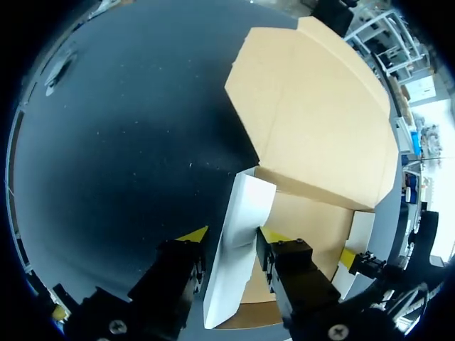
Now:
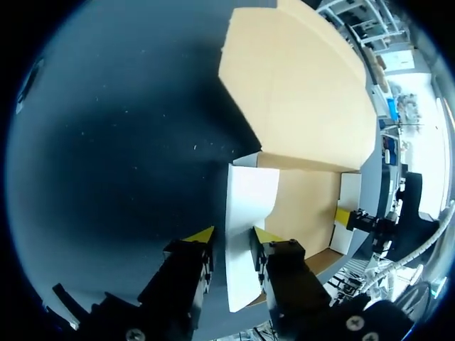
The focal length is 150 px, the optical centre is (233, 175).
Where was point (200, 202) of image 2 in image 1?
[188, 218]
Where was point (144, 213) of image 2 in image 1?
[136, 216]
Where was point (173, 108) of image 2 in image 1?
[177, 124]
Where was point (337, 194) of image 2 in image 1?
[346, 233]
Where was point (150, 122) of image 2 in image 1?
[155, 134]
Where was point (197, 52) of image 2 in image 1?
[210, 71]
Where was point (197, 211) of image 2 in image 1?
[185, 227]
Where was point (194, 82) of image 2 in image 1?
[202, 101]
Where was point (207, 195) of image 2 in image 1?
[197, 214]
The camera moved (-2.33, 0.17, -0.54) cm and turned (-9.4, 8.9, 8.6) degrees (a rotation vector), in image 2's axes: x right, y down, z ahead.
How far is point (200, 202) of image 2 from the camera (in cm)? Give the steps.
Match in image 1: (188, 218)
Lens distortion: small
With the camera's turn undone = (188, 218) rotated by (9.4, -8.9, -8.6) degrees = (169, 202)
Shift in x = 169 - 200 = -31 px
Pixels from centre = 169 - 233 = -64 px
Depth = (focal length · move right - pixels from centre · move ahead) / shift = (150 · (-2.33) - (-64) · (-0.54)) / (-31) = (-349.5 - 34.56) / (-31) = -384.06 / (-31) = 12.4 cm
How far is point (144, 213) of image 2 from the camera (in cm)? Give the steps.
Match in image 1: (136, 216)
Lens distortion: too large to triangulate
Depth by eye ≈ 10.3 cm
